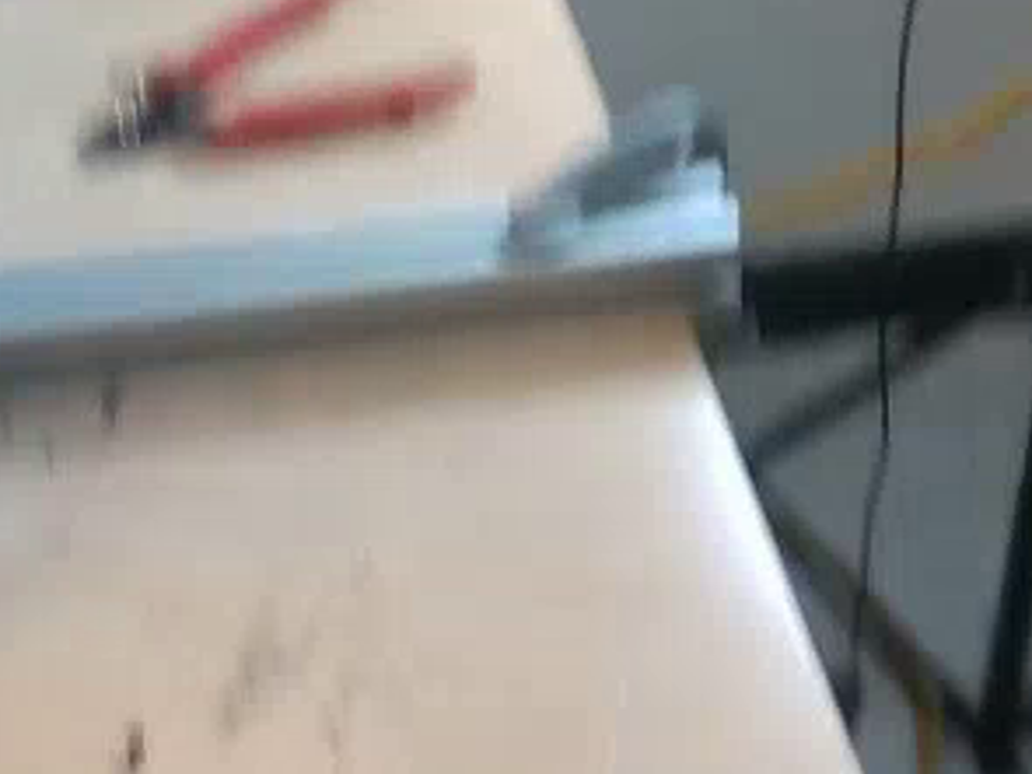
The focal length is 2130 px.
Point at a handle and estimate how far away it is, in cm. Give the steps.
Location: (397, 103)
Edges: (201, 139), (472, 87)
Span in the image = sqrt((472 - 201)^2 + (139 - 87)^2) = 276 px
Physical span: about 9.6 cm
Distance = focal length * physical span / span in the image = 2130 * 9.6 / 276 = 74.1 cm
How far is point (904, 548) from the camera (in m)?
1.596
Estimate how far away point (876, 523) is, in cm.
161.6
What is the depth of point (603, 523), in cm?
56.1
